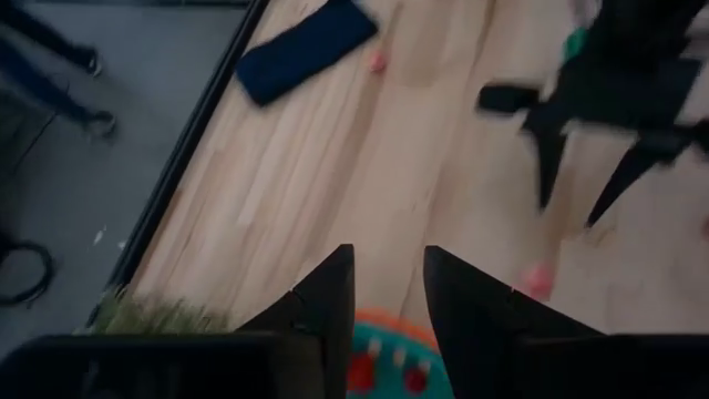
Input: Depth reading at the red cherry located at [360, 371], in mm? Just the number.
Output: 354
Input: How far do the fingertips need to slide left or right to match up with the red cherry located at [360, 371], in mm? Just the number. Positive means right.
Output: -7
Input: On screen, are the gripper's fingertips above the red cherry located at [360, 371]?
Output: yes
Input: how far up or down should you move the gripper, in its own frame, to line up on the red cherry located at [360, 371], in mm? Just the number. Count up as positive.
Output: -223
